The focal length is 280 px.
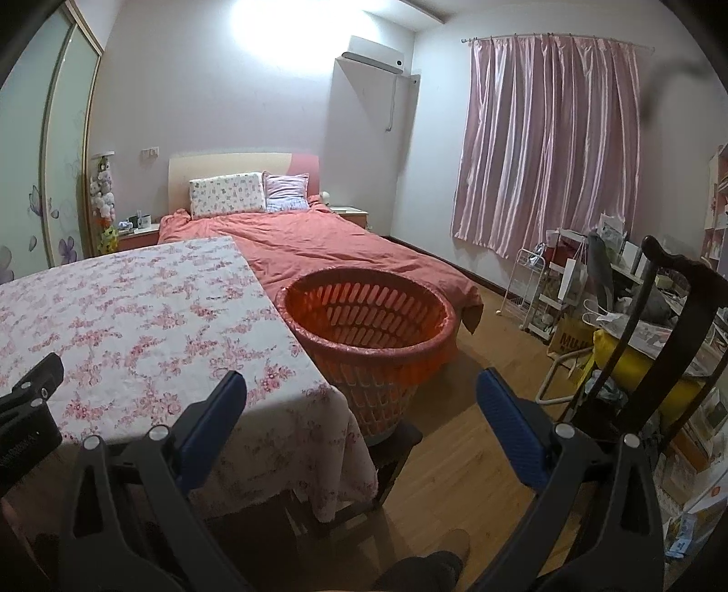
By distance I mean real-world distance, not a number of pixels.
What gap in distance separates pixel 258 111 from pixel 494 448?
9.960ft

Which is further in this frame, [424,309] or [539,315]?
[539,315]

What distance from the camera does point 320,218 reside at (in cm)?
217.8

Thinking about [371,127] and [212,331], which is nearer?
[212,331]

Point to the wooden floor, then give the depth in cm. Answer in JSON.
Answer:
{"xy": [460, 460], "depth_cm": 90.2}

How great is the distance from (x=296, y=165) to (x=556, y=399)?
276.9cm

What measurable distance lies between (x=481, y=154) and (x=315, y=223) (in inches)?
66.20

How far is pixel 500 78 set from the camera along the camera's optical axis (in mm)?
1760

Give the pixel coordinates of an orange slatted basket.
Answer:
[291, 314]

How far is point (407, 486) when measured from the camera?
2.640 ft

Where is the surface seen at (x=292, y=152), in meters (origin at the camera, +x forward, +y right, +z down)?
(2.448, -0.693, -1.434)

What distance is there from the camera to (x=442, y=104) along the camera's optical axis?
8.154 feet

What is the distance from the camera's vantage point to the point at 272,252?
4.482ft

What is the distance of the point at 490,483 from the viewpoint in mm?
793

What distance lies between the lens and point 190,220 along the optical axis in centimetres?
188.0

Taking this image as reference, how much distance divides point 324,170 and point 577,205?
2.434m

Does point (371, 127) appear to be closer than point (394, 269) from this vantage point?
No

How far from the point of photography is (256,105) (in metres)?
2.033

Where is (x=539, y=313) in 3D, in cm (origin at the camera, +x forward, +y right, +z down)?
(181.5, 134.6, 12.0)
